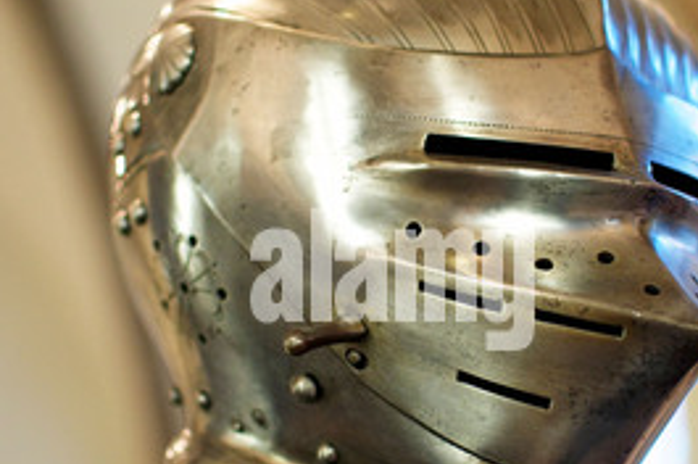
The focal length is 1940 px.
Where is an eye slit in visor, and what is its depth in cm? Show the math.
Location: (520, 154)
Opposite edges: (425, 143), (615, 162)
Span in the image = √((615 − 425)² + (162 − 143)²) = 191 px
Real span ≈ 8.4 cm
Depth = focal length × real span / span in the image = 1940 × 8.4 / 191 = 85.3 cm
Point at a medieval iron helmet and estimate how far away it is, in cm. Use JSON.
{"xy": [414, 156], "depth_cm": 84.6}
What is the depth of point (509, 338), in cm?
84.1
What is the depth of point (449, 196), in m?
0.847
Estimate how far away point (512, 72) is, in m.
0.859
